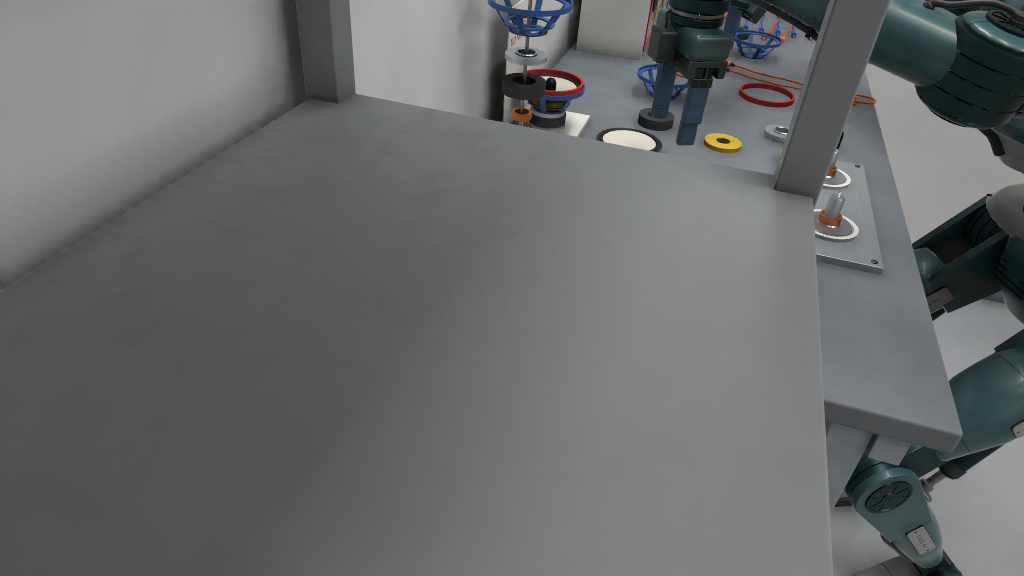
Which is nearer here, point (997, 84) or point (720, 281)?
point (720, 281)

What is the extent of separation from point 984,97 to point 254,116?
608mm

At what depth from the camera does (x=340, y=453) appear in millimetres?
278

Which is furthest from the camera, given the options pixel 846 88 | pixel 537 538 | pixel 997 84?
pixel 997 84

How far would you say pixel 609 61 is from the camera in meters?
1.411

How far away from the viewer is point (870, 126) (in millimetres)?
1219

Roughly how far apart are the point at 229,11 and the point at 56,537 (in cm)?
36.9

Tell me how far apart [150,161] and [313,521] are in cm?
29.9

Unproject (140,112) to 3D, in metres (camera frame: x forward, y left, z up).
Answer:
(0.428, 0.227, 0.107)

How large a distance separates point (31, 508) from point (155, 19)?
0.983 ft

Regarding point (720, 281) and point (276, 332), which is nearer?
point (276, 332)

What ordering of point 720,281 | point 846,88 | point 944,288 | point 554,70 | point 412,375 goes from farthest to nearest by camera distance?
1. point 944,288
2. point 554,70
3. point 846,88
4. point 720,281
5. point 412,375

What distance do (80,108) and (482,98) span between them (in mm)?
711

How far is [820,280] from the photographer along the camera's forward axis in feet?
2.683

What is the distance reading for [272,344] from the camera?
12.89 inches

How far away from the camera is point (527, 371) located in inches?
12.75

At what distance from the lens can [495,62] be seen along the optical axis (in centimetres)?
106.4

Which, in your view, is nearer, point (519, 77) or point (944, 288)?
point (519, 77)

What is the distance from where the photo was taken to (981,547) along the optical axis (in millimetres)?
1483

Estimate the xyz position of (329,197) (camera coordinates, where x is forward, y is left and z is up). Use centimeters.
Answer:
(44.1, 11.5, 5.7)

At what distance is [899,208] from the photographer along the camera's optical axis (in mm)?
977

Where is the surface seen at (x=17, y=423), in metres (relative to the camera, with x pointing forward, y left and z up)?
(0.280, 0.198, -0.054)

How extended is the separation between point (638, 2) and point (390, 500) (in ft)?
4.293
